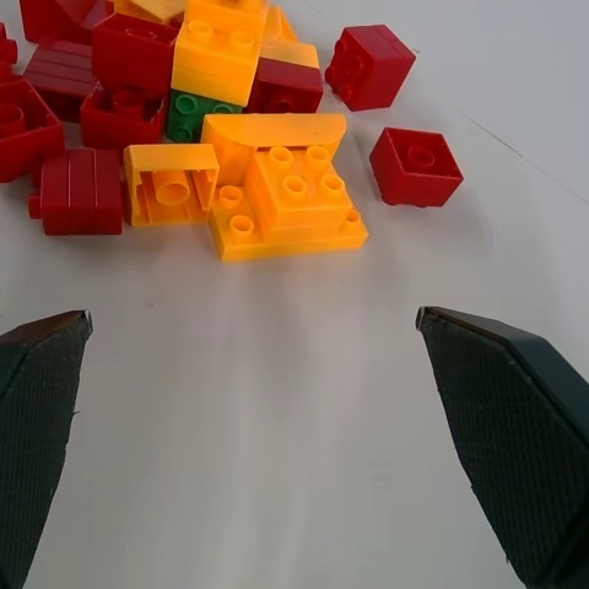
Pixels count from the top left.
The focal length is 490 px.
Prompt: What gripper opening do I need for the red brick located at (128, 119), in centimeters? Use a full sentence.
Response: In reality, the red brick located at (128, 119) is 2.2 cm wide.

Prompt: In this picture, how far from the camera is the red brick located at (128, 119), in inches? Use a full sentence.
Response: The red brick located at (128, 119) has a depth from the camera of 7.3 in.

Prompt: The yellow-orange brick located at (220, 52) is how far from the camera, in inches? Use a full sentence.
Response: Relative to the camera, the yellow-orange brick located at (220, 52) sits at a depth of 7.1 in.

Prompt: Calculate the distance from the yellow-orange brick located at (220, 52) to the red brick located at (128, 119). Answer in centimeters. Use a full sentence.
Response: The distance from the yellow-orange brick located at (220, 52) to the red brick located at (128, 119) is 4.3 cm.

